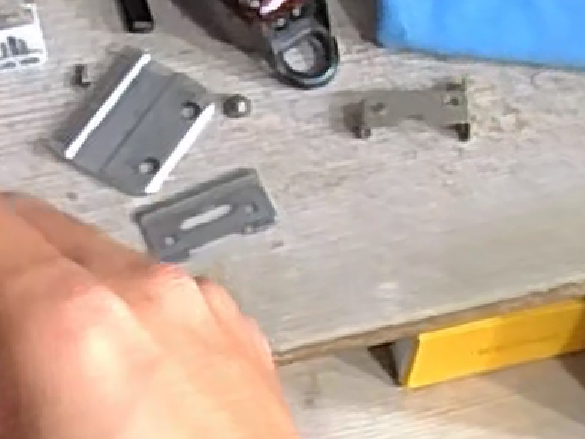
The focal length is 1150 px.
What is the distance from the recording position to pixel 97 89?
394mm

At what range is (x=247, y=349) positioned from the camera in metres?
0.29

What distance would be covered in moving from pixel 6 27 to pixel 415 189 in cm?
14.6

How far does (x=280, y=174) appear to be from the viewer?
0.38 m

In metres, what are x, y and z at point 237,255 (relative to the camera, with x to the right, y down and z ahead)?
(-0.017, 0.011, 0.367)

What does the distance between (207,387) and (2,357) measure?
46 millimetres

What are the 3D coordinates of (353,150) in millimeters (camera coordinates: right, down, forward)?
(20, -23, 382)

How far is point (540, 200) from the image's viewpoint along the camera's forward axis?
1.216ft

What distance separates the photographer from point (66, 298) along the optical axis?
263 mm

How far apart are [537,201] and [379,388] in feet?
0.94

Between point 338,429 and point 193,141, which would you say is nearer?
point 193,141

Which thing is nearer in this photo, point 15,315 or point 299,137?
point 15,315

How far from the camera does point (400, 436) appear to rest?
0.62 meters

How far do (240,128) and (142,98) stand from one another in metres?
0.03

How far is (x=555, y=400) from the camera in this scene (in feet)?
2.08

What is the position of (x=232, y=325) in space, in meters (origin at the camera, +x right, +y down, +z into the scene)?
(-0.015, 0.027, 0.297)

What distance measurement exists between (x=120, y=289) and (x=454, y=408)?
0.38 metres

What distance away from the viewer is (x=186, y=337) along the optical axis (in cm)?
27.6

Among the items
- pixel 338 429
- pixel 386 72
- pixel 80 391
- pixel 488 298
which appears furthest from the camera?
pixel 338 429

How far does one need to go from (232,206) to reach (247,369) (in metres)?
0.10

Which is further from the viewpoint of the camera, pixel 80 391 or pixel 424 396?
pixel 424 396

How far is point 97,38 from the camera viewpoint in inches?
15.69

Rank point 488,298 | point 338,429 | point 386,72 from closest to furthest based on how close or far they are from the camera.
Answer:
point 488,298, point 386,72, point 338,429
